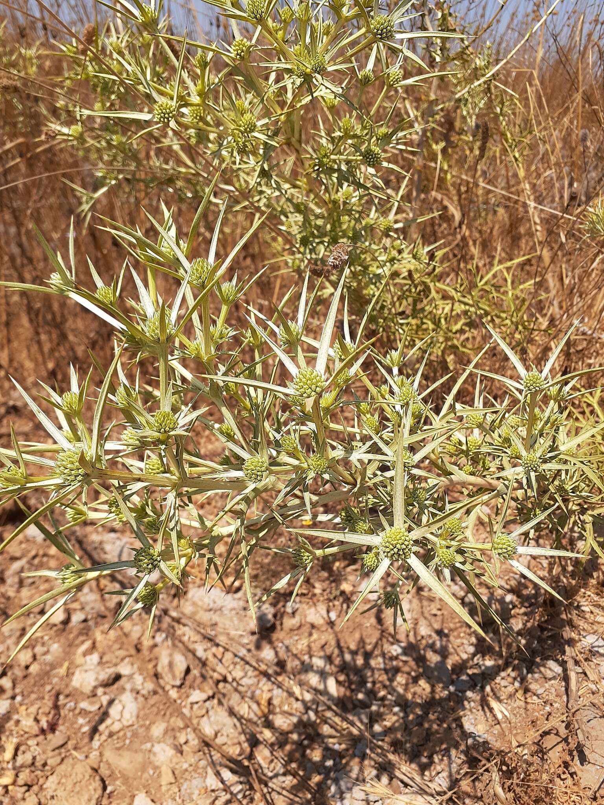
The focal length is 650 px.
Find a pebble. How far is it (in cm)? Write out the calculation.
Location: (93, 678)
Edges: (72, 680), (118, 675)
Size in the image = sqrt((118 - 72)**2 + (680 - 675)**2) = 46 px
Actual size ~ 3.5 cm
Depth = focal length * actual size / size in the image = 650 * 3.5 / 46 = 49.5 cm
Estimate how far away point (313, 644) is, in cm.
47.2
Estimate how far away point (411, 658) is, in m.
0.441
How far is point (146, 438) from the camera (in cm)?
27.3
